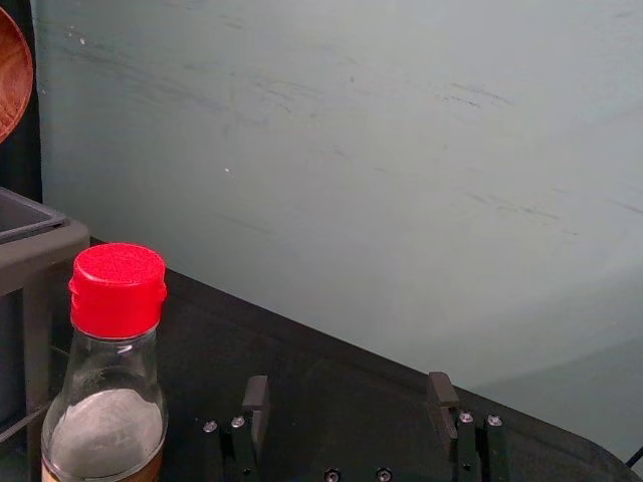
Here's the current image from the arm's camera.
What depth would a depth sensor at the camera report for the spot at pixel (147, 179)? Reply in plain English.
The depth at the spot at pixel (147, 179) is 777 mm.
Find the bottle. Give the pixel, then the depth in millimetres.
(117, 291), 128 mm
